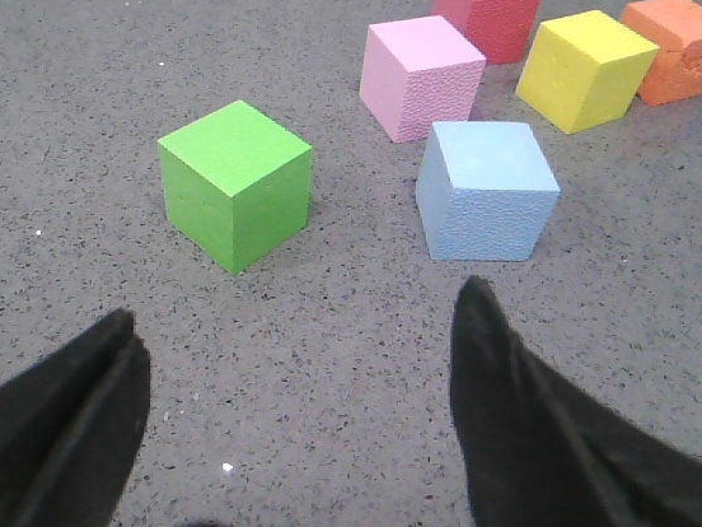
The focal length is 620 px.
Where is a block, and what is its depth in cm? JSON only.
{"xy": [234, 169], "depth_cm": 32.2}
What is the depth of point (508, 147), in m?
0.358
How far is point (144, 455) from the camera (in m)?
0.277
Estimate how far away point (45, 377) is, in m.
0.084
